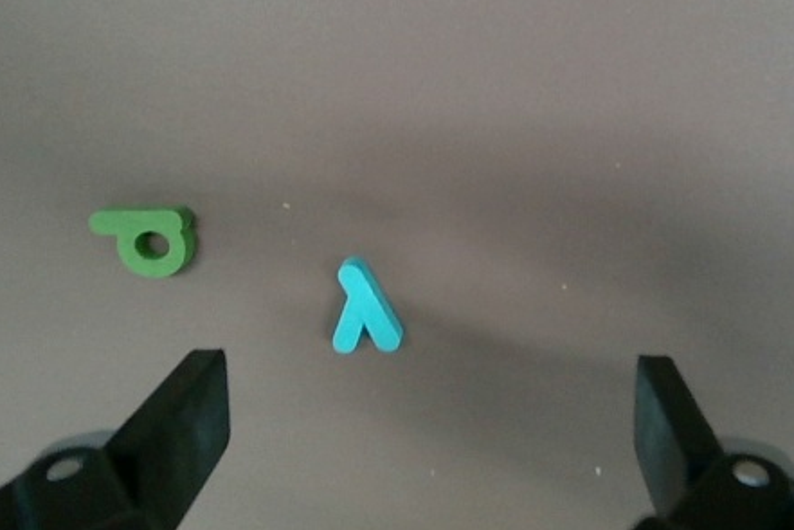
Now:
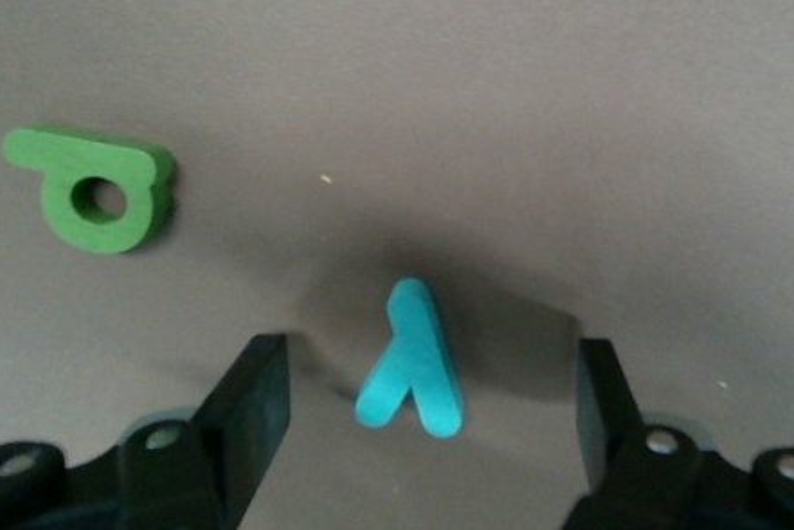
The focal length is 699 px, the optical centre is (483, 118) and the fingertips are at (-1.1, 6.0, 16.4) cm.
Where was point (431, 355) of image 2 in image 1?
[372, 302]
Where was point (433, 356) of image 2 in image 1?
[373, 302]
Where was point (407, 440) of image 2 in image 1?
[371, 357]
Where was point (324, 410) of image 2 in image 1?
[317, 350]
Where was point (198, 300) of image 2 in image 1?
[226, 295]
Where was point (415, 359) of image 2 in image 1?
[363, 307]
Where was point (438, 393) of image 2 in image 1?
[381, 324]
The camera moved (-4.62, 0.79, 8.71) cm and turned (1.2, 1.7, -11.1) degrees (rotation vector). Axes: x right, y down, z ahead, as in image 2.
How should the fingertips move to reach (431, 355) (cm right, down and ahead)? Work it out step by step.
In image 1: (372, 302)
Lens distortion: small
Corrected for the turn = (372, 302) rotated by (-1.2, -1.7, 11.1) degrees = (315, 292)
Disparity in x = 315 - 431 = -116 px
Pixels from centre = 315 - 483 = -168 px
Depth = (focal length * move right - pixels from centre * move ahead) / disparity = (699 * (-4.62) - (-168) * 8.71) / (-116) = (-3229.38 - (-1463.28)) / (-116) = -1766.1 / (-116) = 15.2 cm
Right of the camera = (x - centre x) * depth / focal length = (431 - 483) * 15.2 / 699 = -1.1 cm
Down from the camera = (y - centre y) * depth / focal length = (355 - 118) * 15.2 / 699 = 5.2 cm
Offset = (right, down, depth) - fingertips = (-1.1, 5.2, 15.2) - (-1.1, 6.0, 16.4) = (0.0, -0.8, -1.2) cm
Would the fingertips close on that exact spot? yes
